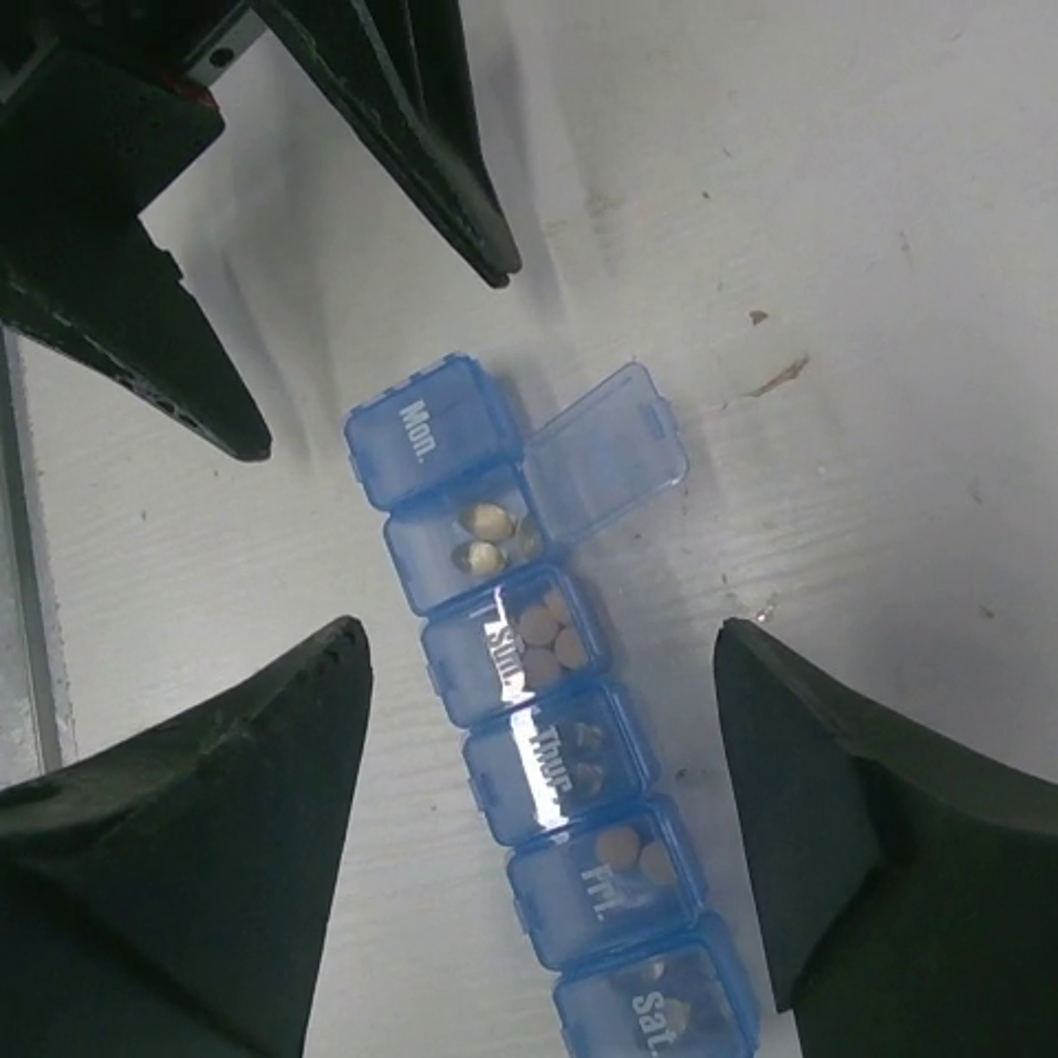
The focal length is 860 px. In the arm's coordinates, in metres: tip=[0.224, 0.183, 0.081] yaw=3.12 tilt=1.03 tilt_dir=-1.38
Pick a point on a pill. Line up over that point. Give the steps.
Pill: pixel (488, 523)
Where the gripper would land: (633, 636)
Gap right in the image ≈ -0.032 m
Gap up in the image ≈ 0.027 m
Image right, in the arm's axes = (cos(yaw), sin(yaw)) = (cos(3.12), sin(3.12)) = (-1.000, 0.022)
Image up, in the arm's axes = (-sin(yaw), cos(yaw)) = (-0.022, -1.000)
Move = gap right × image right + gap up × image up = -0.032 × (-1.000, 0.022) + 0.027 × (-0.022, -1.000) = (0.031, -0.028) m
New position = tip + move = (0.224, 0.183) + (0.031, -0.028) = (0.255, 0.155) m
Length of the move = √(0.031² + (-0.028)²) = 0.042 m
Lined up before the move (within 0.02 m)? 0.042 ≥ 0.02, so no
